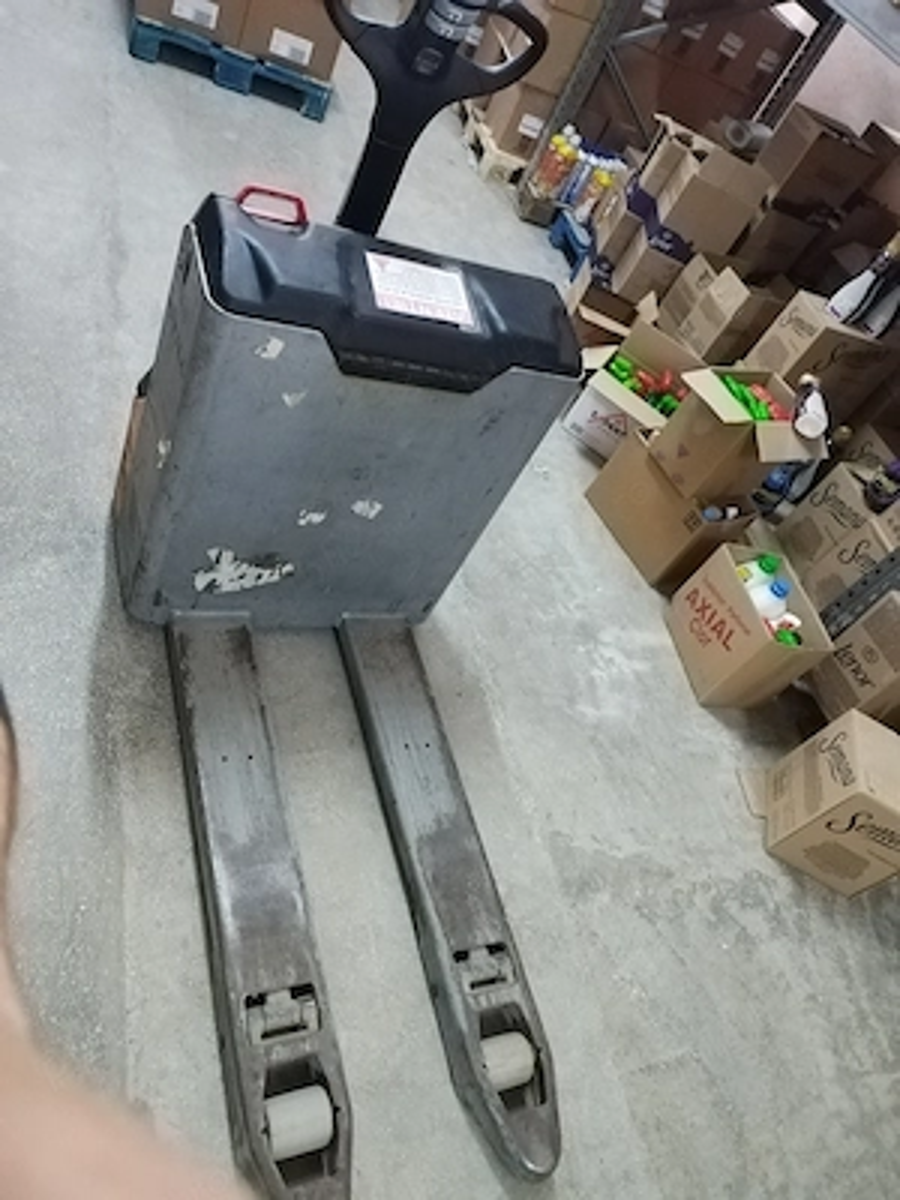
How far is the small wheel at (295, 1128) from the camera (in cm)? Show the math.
Edge pixels: (267, 1131), (334, 1113)
True size ≈ 10.8 cm
Apparent size = √((334 − 267)² + (1131 − 1113)²) = 69 px
Focal length ≈ 900 px
Distance from the camera = focal length × true size / apparent size = 900 × 10.8 / 69 = 140.9 cm
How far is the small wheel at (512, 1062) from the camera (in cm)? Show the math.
Edge pixels: (503, 1033), (518, 1088)
True size ≈ 10.1 cm
Apparent size = √((518 − 503)² + (1088 − 1033)²) = 57 px
Distance from the camera = focal length × true size / apparent size = 900 × 10.1 / 57 = 159.5 cm
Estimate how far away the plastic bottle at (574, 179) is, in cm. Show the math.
Edge pixels: (589, 152), (564, 206)
True size ≈ 26.0 cm
Apparent size = √((589 − 564)² + (206 − 152)²) = 60 px
Distance from the camera = focal length × true size / apparent size = 900 × 26.0 / 60 = 390.0 cm
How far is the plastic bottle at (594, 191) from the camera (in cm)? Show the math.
Edge pixels: (607, 166), (578, 222)
True size ≈ 27.1 cm
Apparent size = √((607 − 578)² + (222 − 166)²) = 63 px
Distance from the camera = focal length × true size / apparent size = 900 × 27.1 / 63 = 387.1 cm
